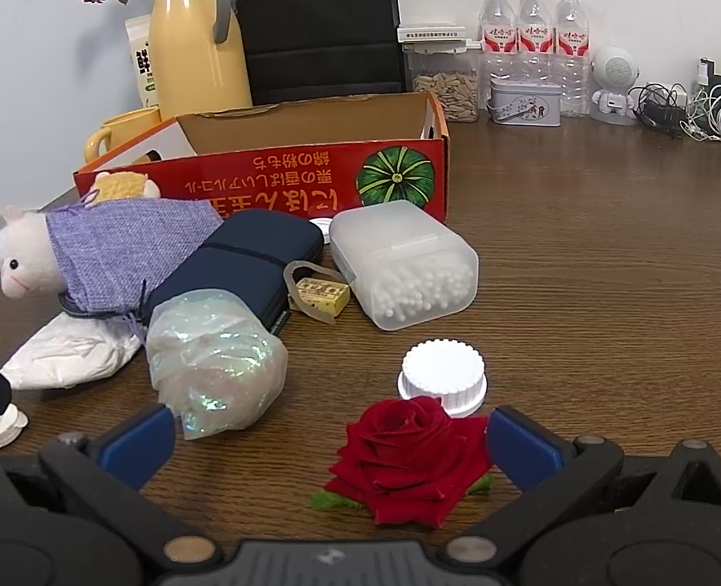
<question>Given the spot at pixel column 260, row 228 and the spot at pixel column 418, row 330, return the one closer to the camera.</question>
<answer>From the camera's viewpoint, the closer of the spot at pixel column 260, row 228 and the spot at pixel column 418, row 330 is the spot at pixel column 418, row 330.</answer>
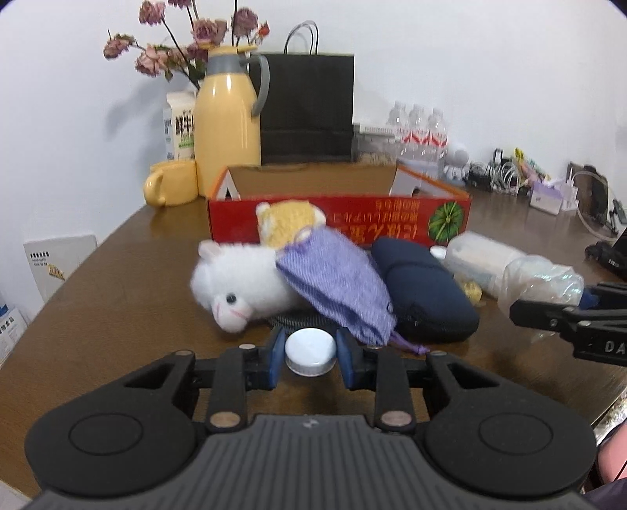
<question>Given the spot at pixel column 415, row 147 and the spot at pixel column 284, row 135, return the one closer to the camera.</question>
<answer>From the camera's viewpoint, the closer of the spot at pixel column 415, row 147 and the spot at pixel column 284, row 135 is the spot at pixel column 284, row 135.</answer>
